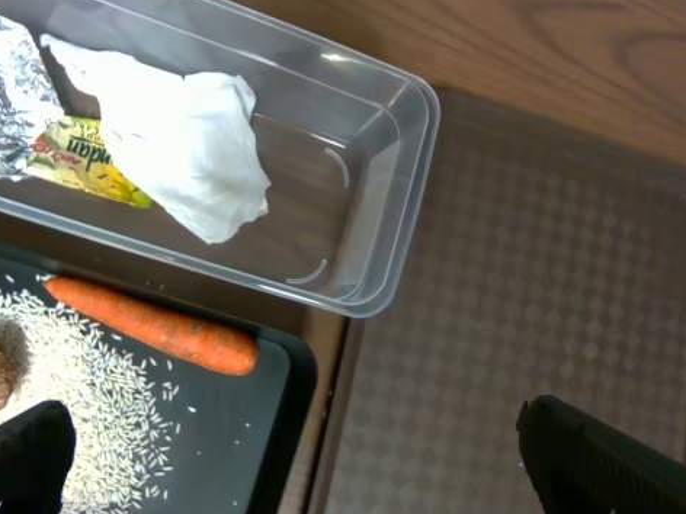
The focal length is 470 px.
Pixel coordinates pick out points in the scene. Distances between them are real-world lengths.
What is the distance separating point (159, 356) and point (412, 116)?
21.1cm

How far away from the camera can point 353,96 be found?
27.8 cm

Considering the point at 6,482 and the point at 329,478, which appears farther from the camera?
the point at 329,478

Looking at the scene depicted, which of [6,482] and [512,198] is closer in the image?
[6,482]

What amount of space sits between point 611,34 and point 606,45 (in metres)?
0.012

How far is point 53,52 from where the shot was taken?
11.11 inches

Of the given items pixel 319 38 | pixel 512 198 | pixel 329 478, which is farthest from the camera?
pixel 512 198

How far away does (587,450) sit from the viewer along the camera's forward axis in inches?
3.10

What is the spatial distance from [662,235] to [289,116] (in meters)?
0.317

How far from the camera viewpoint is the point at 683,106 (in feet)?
1.419

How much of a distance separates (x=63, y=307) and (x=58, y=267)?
2.5cm

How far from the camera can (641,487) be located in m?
0.068

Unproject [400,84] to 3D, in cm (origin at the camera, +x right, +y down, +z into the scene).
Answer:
(3.0, -9.3, 25.8)

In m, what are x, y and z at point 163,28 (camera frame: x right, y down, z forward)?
(-0.103, -0.132, 0.261)

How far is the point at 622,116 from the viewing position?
1.359 feet

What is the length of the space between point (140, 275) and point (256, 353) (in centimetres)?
9.3

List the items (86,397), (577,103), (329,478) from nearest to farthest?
(86,397) → (329,478) → (577,103)

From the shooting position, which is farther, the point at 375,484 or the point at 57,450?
the point at 375,484

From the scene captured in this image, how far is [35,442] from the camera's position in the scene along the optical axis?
7.7 centimetres

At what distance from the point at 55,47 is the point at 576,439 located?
1.114ft

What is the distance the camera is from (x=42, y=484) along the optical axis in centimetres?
7.9

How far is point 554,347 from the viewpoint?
1.211 ft

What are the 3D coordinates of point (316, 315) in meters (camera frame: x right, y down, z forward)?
(-0.019, 0.040, 0.326)
